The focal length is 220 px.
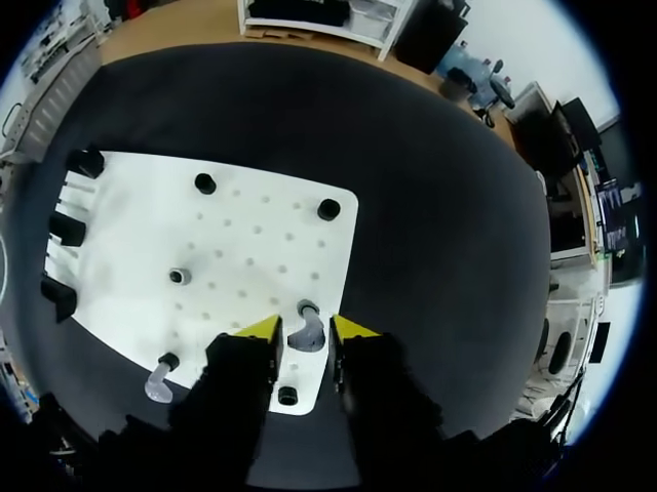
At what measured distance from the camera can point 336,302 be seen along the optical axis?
0.431 ft

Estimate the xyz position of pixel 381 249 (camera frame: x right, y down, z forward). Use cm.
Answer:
(4.6, 0.7, 14.6)

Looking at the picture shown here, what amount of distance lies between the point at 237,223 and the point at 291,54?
0.20 m

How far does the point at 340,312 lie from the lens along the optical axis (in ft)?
0.44

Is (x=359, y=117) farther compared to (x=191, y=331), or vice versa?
(x=359, y=117)

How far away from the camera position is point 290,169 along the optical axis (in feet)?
0.48

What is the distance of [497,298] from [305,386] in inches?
7.94

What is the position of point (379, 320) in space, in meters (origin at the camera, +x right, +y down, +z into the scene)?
(0.044, 0.056, 0.138)

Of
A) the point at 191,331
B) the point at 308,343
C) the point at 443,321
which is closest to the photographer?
the point at 308,343

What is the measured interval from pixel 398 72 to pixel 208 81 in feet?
5.58

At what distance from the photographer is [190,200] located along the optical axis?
0.416 ft

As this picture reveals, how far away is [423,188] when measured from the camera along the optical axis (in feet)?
0.53

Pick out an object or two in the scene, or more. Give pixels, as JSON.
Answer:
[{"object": "lavender earbud", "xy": [306, 329]}]

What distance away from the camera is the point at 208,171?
0.13m

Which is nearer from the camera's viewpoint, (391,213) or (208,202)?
(208,202)

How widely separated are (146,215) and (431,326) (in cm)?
22.9

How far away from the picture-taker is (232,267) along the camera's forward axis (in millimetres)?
125

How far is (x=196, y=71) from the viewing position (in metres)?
0.15
